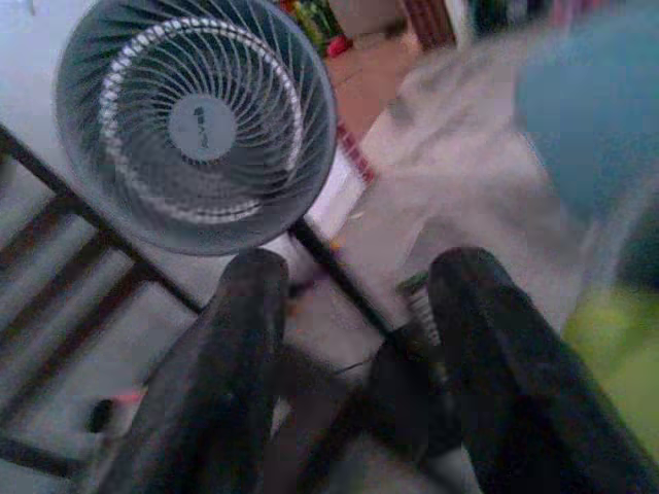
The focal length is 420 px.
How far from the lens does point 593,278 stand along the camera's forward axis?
22.6 cm

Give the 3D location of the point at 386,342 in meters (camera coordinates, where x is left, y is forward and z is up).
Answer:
(-0.119, 0.939, -0.215)

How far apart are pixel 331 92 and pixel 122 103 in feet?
0.754

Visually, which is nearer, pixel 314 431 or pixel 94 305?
pixel 314 431

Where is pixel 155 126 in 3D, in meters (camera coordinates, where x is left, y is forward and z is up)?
(0.203, 0.469, 0.138)

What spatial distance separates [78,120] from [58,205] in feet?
1.641

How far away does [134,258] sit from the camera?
945 millimetres

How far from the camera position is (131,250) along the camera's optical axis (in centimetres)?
94.1

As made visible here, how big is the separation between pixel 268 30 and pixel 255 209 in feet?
0.658

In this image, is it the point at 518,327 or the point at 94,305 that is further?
the point at 94,305

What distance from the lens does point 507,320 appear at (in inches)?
2.77

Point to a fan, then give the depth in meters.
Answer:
[195, 122], 0.468 meters

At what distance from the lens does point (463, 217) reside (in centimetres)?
115.6

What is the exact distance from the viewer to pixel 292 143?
1.582ft

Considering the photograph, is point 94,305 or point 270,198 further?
point 94,305

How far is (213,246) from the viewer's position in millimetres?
495

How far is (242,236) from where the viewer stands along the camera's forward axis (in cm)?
50.8

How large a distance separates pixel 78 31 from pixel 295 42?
8.42 inches
